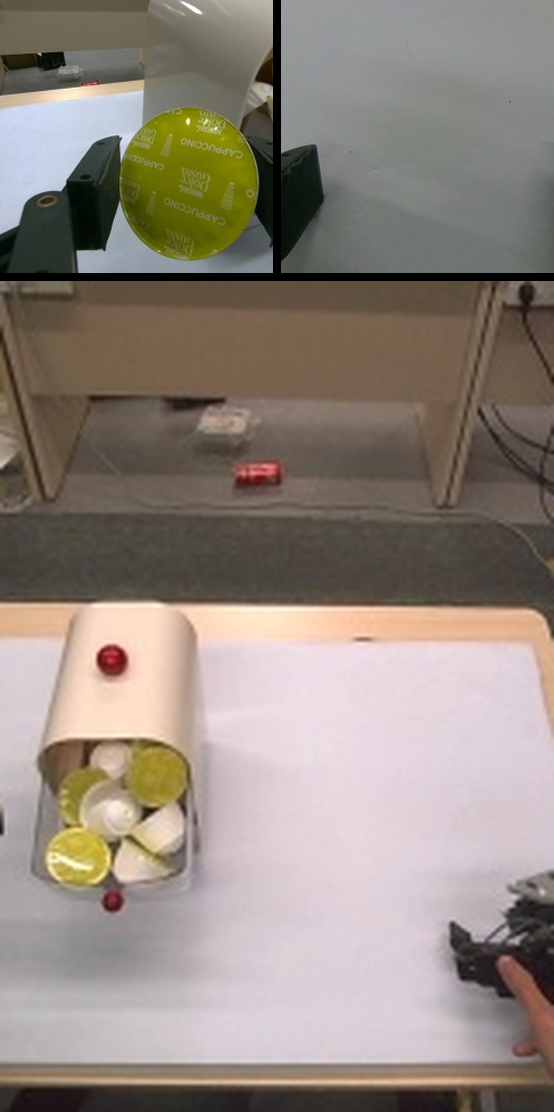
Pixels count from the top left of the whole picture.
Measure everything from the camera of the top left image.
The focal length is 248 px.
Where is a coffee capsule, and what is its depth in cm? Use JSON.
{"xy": [189, 183], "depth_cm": 7.4}
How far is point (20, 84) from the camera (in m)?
1.792
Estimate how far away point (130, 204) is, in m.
0.082
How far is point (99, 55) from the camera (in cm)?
229.9
